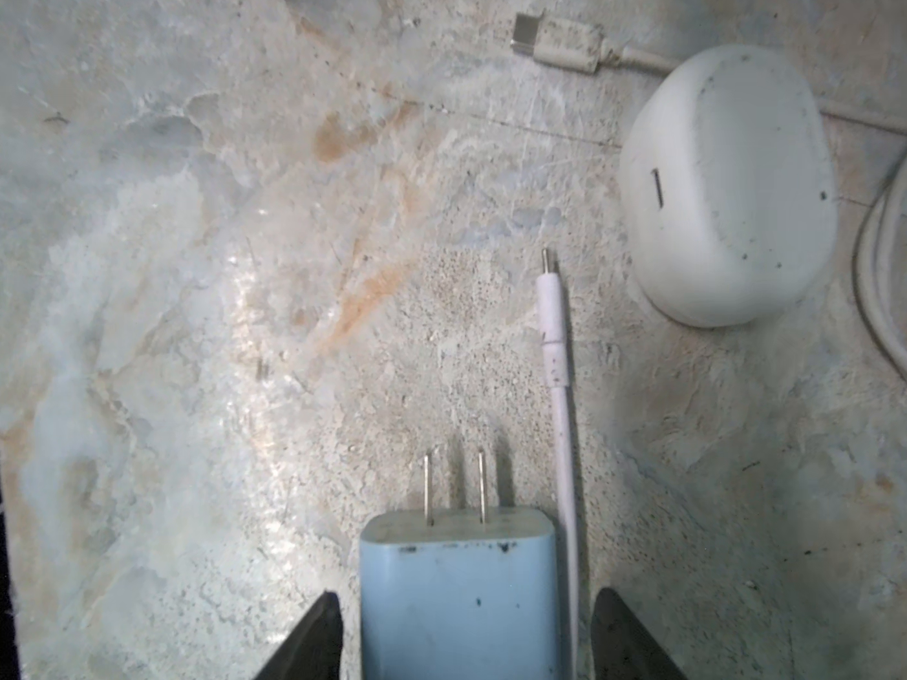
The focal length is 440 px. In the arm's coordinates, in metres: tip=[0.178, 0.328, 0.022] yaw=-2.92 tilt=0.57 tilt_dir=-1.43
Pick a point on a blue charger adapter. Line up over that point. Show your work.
Blue charger adapter: pixel (456, 653)
Spot straight below the gripper: (460, 614)
Error right in the image ≈ -0.001 m
Error up in the image ≈ -0.005 m
Image right, in the arm's axes = (cos(yaw), sin(yaw)) = (cos(-2.92), sin(-2.92)) = (-0.976, -0.220)
Image up, in the arm's axes = (-sin(yaw), cos(yaw)) = (0.220, -0.976)
Move = error right * image right + error up * image up = -0.001 * (-0.976, -0.220) + (-0.005) * (0.220, -0.976) = (0.000, 0.005) m
Target = tip + move = (0.178, 0.328) + (0.000, 0.005) = (0.178, 0.333) m
Length of the move = sqrt(0.000^2 + 0.005^2) = 0.005 m
Lined up already (within 0.02 m)? 0.005 < 0.02, so yes
